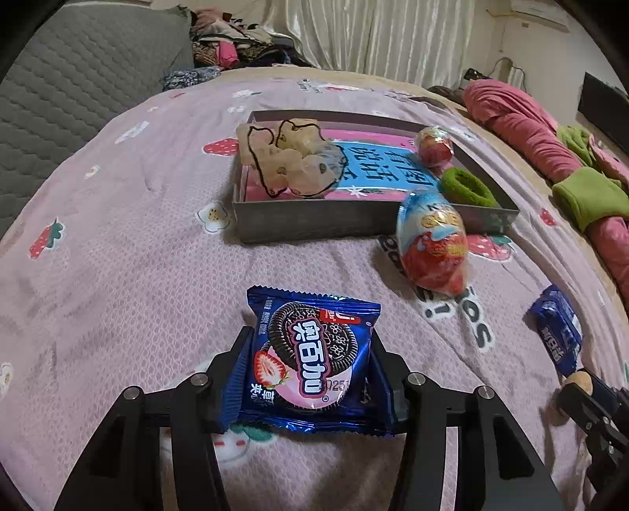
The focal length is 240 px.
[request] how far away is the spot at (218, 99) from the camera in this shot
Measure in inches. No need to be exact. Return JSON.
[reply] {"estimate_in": 16}
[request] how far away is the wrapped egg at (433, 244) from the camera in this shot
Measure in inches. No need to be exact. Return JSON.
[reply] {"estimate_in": 5}
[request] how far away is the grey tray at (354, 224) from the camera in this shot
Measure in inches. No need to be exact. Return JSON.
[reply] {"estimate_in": 7}
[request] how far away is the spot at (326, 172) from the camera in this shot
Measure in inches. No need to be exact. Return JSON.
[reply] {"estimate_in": 8}
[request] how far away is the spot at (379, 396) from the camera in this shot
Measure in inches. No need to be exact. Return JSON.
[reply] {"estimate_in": 3}
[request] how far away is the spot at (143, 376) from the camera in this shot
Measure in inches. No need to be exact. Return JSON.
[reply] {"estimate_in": 4}
